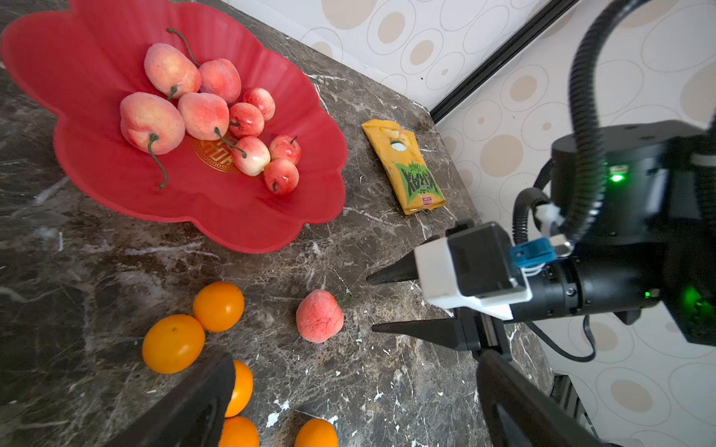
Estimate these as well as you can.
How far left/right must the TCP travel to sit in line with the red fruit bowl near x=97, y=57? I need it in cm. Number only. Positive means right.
-19.5

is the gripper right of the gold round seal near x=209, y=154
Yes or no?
Yes

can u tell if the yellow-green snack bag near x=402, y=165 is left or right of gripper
right

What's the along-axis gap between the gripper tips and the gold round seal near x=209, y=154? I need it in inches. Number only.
7.4

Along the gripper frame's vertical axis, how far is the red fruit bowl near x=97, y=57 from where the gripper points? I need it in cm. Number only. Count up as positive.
10.7

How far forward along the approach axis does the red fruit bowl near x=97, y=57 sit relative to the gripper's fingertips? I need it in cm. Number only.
16.1

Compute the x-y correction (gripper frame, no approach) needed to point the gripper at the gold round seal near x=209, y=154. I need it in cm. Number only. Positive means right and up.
-14.3, 3.3

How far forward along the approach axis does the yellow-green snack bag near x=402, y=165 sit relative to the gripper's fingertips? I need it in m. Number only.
0.385

